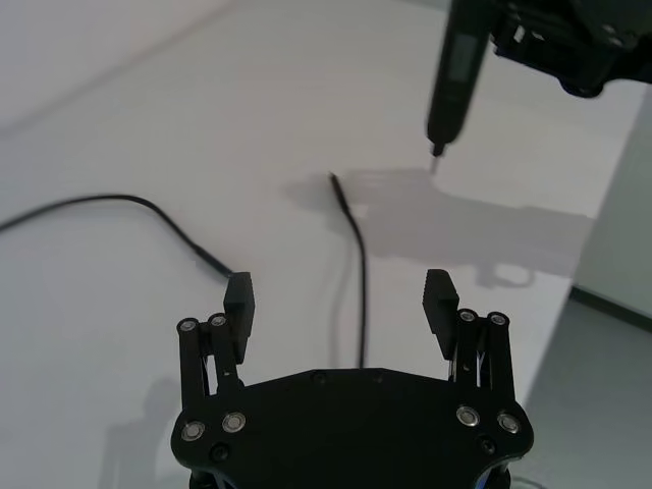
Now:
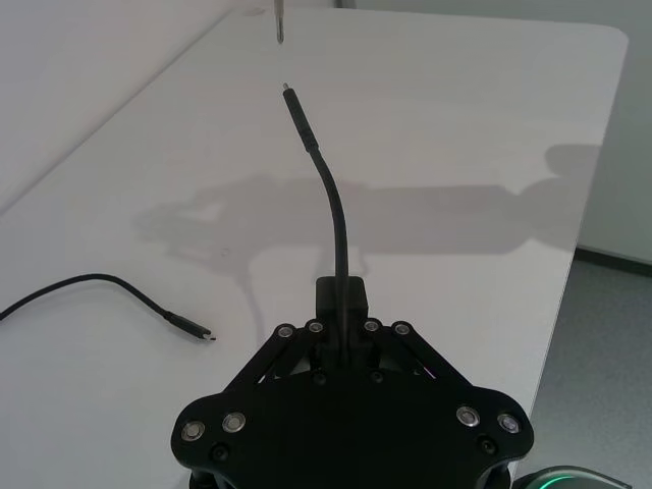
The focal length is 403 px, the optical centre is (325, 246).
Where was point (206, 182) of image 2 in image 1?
[247, 136]
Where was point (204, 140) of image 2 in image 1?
[248, 98]
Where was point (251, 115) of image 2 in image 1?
[296, 85]
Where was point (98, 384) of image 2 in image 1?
[121, 296]
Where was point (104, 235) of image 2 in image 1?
[139, 163]
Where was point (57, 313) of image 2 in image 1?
[84, 225]
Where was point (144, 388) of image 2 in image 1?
[167, 308]
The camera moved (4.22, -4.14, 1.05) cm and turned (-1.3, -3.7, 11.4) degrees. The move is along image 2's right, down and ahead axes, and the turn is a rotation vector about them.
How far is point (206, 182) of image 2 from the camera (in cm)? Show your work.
Same point in image 1: (247, 136)
Lens distortion: small
Corrected for the turn = (247, 136) rotated by (1.3, 3.7, -11.4) degrees = (252, 143)
Parallax in x = 252 - 206 = 46 px
Pixels from centre = 252 - 325 = -73 px
Depth = (focal length · move right - pixels from centre · move ahead) / parallax = (403 · 4.22 - (-73) · 1.05) / 46 = (1700.66 - (-76.65)) / 46 = 1777.31 / 46 = 38.6 cm
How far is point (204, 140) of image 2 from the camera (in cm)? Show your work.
Same point in image 1: (248, 98)
Lens distortion: small
Corrected for the turn = (248, 98) rotated by (1.3, 3.7, -11.4) degrees = (246, 105)
Parallax in x = 246 - 204 = 42 px
Pixels from centre = 246 - 325 = -79 px
Depth = (focal length · move right - pixels from centre · move ahead) / parallax = (403 · 4.22 - (-79) · 1.05) / 42 = (1700.66 - (-82.95)) / 42 = 1783.61 / 42 = 42.5 cm
